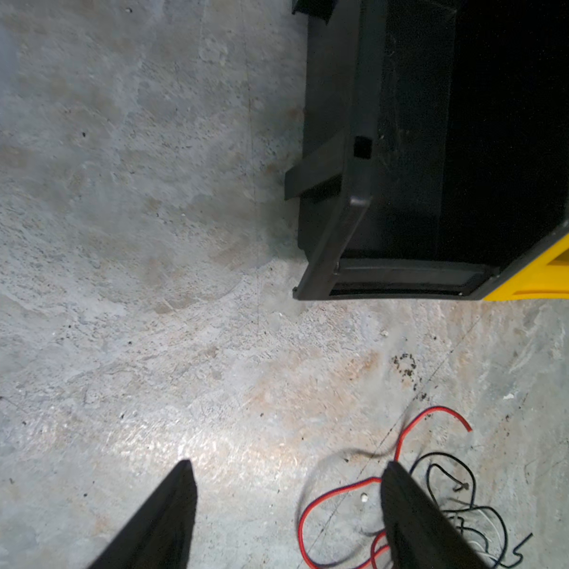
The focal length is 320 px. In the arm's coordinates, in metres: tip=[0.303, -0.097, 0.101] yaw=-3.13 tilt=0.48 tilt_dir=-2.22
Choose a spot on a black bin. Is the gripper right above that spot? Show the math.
Black bin: at (437, 178)
Where the gripper would land: (234, 371)
Offset right in the image: about 0.134 m
Offset up in the image: about 0.109 m
Image right, in the arm's axes = (cos(yaw), sin(yaw)) = (cos(-3.13), sin(-3.13)) = (-1.000, -0.012)
Image up, in the arm's axes = (-sin(yaw), cos(yaw)) = (0.012, -1.000)
Move = offset right * image right + offset up * image up = 0.134 * (-1.000, -0.012) + 0.109 * (0.012, -1.000) = (-0.133, -0.111) m
Goal = tip + move = (0.303, -0.097) + (-0.133, -0.111) = (0.170, -0.208) m
Distance to move = sqrt((-0.133)^2 + (-0.111)^2) = 0.173 m
Lined up (within 0.02 m)? 0.173 >= 0.02, so no
